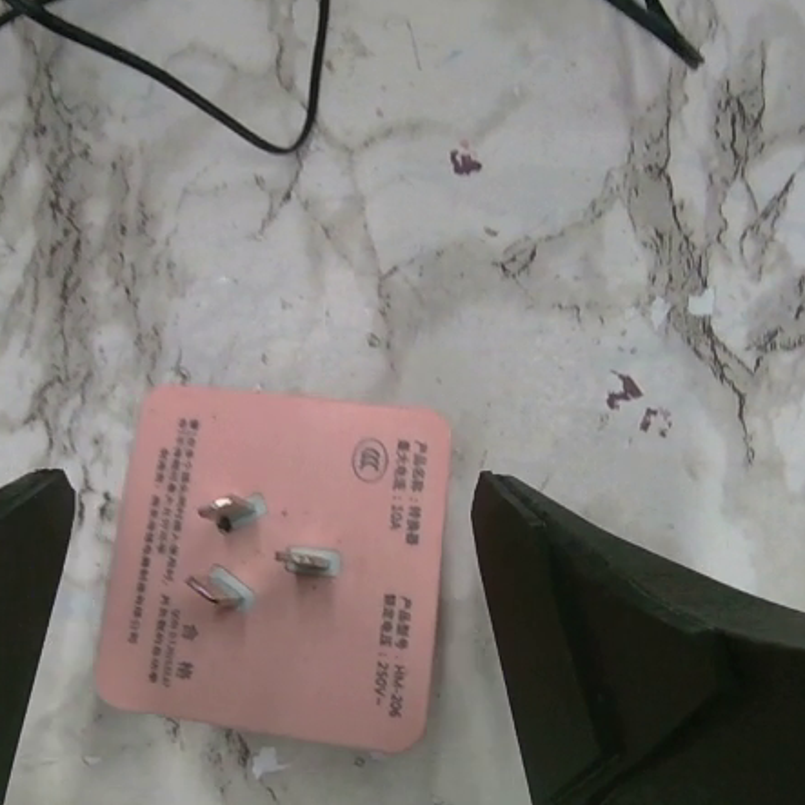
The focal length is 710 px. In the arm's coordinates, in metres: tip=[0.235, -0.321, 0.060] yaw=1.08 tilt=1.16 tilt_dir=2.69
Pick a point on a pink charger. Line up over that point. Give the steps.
Pink charger: at (273, 586)
Going straight down, the gripper lands at: (270, 493)
Offset right in the image ≈ 0.003 m
Offset up in the image ≈ -0.019 m
Image right, in the arm's axes = (cos(yaw), sin(yaw)) = (cos(1.08), sin(1.08)) = (0.471, 0.882)
Image up, in the arm's axes = (-sin(yaw), cos(yaw)) = (-0.882, 0.471)
Move = offset right × image right + offset up × image up = 0.003 × (0.471, 0.882) + (-0.019) × (-0.882, 0.471) = (0.018, -0.006) m
Target = tip + move = (0.235, -0.321) + (0.018, -0.006) = (0.253, -0.327) m
Length of the move = √(0.018² + (-0.006)²) = 0.019 m
Lined up before the move (within 0.02 m)? 0.019 < 0.02, so yes
